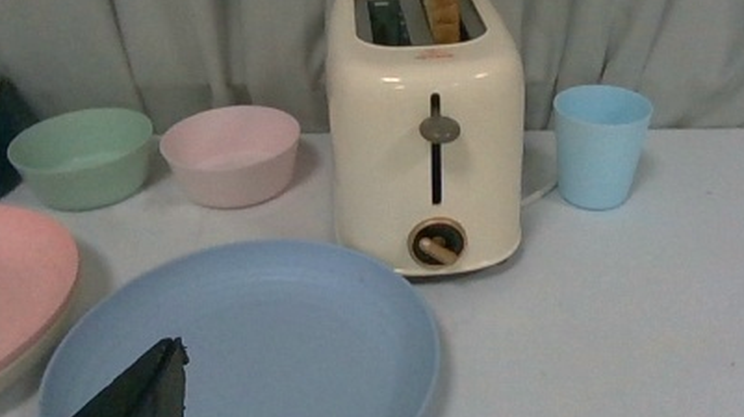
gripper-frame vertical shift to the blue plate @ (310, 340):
0.259 meters down
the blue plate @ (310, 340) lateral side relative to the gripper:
Left
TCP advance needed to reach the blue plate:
0.284 meters
